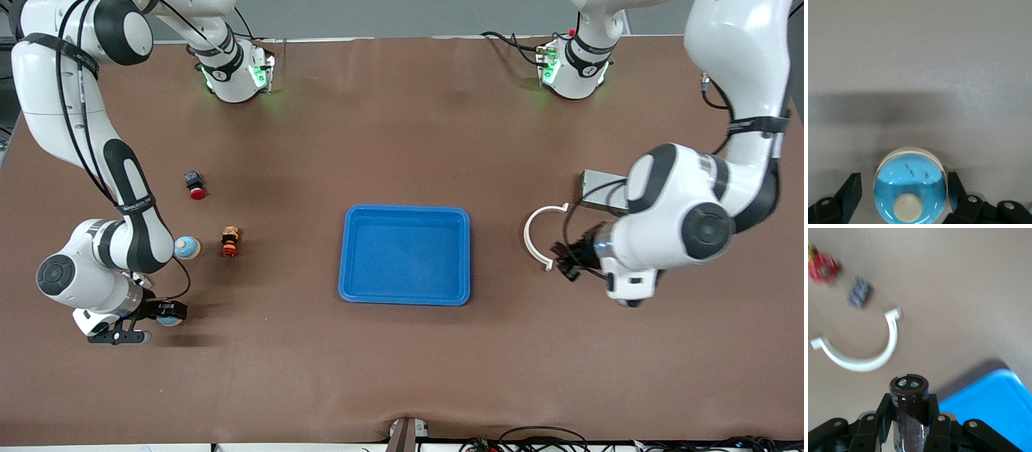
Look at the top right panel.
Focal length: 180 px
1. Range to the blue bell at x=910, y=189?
Approximately 12.8 cm
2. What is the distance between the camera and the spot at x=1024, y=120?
Approximately 16.0 cm
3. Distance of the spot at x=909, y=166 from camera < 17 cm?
Yes
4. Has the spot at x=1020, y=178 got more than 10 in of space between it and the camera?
No
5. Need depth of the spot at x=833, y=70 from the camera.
Approximately 15.8 cm
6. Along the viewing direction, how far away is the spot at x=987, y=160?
Approximately 16.2 cm
